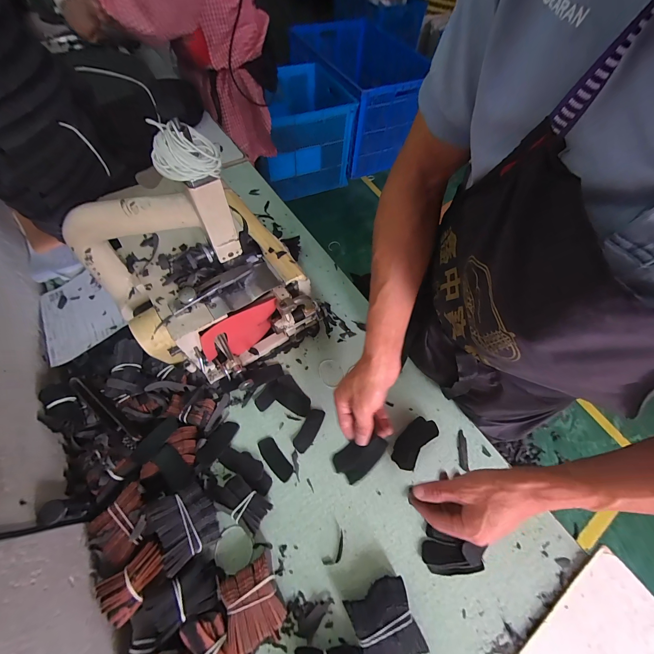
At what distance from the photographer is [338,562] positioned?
386 mm

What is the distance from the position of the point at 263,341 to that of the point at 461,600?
0.460 metres

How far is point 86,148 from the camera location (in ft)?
1.531

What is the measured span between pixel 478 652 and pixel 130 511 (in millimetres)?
469

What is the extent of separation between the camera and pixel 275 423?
0.471m

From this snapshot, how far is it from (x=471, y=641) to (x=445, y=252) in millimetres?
474

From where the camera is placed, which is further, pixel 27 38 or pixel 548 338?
pixel 27 38

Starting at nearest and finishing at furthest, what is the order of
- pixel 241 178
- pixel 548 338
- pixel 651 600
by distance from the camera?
1. pixel 548 338
2. pixel 651 600
3. pixel 241 178

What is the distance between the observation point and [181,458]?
16.53 inches

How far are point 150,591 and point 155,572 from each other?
18 millimetres

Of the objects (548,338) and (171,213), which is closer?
(548,338)

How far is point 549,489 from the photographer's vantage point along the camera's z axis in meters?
0.292

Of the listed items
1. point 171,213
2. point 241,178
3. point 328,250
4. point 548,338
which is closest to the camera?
point 548,338

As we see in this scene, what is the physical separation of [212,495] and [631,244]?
0.499 metres

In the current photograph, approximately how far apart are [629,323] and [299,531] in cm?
43.0

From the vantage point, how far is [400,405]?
0.491 m

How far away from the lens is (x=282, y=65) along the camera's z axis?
1.650 meters

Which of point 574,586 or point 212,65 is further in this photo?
point 212,65

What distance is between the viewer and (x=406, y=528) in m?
0.408

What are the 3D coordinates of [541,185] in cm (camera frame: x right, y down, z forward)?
(13.5, -8.9, 18.1)

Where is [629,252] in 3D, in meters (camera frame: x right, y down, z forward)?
(0.175, -0.043, 0.166)

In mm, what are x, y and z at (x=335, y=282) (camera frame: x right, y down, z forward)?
(18, -95, 613)

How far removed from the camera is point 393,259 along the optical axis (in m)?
0.349
